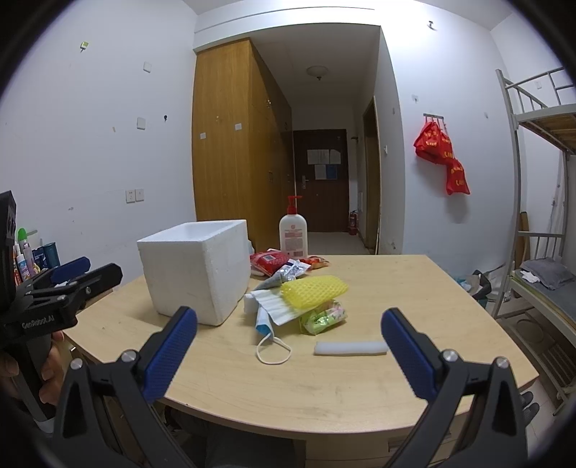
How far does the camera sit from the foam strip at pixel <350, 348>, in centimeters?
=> about 28.5 centimeters
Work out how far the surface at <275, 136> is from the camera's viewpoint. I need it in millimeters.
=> about 2621 millimeters
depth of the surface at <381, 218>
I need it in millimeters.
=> about 2326 millimeters
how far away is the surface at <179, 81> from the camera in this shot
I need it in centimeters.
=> about 140.2 centimeters
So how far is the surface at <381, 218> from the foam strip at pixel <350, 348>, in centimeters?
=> about 229.8 centimeters
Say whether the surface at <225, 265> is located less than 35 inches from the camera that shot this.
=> yes
